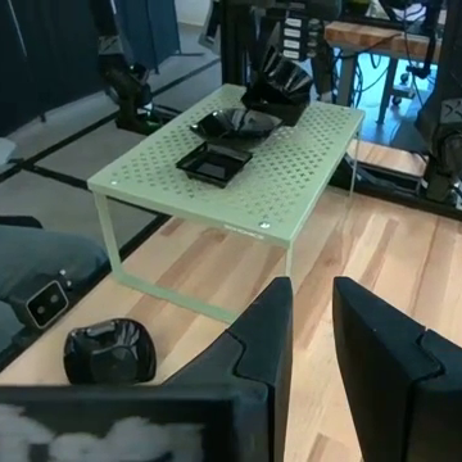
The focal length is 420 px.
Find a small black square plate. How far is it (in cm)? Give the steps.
Position in the image: (213, 162)
Endpoints: (182, 158), (239, 170)
Apparent size = sqrt((239 - 182)**2 + (170 - 158)**2) = 58 px
Physical size ~ 6.4 cm
Distance from the camera = focal length * physical size / apparent size = 420 * 6.4 / 58 = 46.3 cm
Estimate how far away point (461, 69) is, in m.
0.552
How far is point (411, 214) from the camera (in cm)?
66.9
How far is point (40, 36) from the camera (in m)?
2.616
